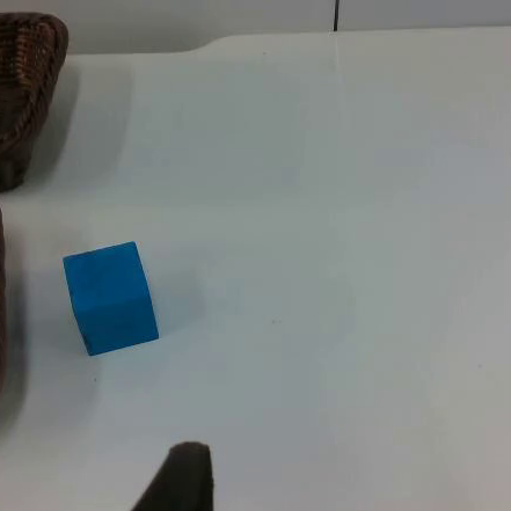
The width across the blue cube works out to 48 millimetres.
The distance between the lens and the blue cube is 445 millimetres.
